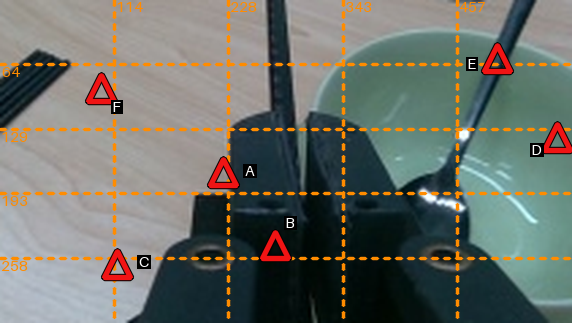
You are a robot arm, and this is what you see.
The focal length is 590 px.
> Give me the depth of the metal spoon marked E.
Roughly 23.9 cm from the viewpoint.
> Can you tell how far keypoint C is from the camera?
That's 24.2 cm.
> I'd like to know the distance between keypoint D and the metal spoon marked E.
It comes to 4.0 cm.
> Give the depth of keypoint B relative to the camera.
Somewhere near 7.8 cm.
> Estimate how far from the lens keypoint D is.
The camera is 24.5 cm from keypoint D.
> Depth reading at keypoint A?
I'd say 27.6 cm.
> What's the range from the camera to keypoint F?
Around 30.3 cm.
